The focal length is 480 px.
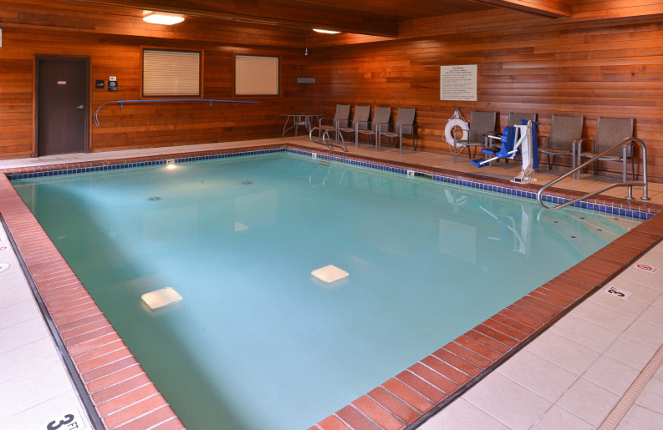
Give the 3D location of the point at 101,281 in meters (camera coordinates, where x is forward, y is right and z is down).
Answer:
(3.36, -1.59, 0.46)

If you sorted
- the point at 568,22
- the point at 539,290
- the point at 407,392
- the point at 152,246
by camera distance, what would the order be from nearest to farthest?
the point at 407,392 < the point at 539,290 < the point at 152,246 < the point at 568,22

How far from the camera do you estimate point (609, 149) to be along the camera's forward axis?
475cm

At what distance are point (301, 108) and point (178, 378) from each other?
959 cm

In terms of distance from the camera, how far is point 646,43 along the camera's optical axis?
20.0ft

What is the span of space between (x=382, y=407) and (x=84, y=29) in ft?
25.7

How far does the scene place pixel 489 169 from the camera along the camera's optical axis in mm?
7158

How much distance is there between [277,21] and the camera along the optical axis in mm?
7015

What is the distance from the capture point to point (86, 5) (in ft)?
23.3

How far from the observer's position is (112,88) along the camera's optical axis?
8410mm

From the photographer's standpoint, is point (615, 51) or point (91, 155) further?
point (91, 155)

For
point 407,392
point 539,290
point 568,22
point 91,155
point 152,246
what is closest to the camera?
point 407,392

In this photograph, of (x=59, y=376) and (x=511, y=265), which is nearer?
(x=59, y=376)

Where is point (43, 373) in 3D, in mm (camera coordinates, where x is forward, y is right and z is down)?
(1957, -1163, 642)

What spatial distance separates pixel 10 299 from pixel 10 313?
0.20 meters

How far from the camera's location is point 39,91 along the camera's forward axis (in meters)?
7.78

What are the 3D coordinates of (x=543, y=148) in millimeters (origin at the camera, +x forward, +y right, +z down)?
(6706, 2937, -925)

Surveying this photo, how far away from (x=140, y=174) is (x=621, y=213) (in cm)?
617

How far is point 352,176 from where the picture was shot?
7137 millimetres

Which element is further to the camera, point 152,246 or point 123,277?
point 152,246

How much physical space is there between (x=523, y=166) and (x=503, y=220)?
4.65 ft

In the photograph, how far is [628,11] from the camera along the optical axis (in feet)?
18.4

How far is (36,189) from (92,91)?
9.39ft
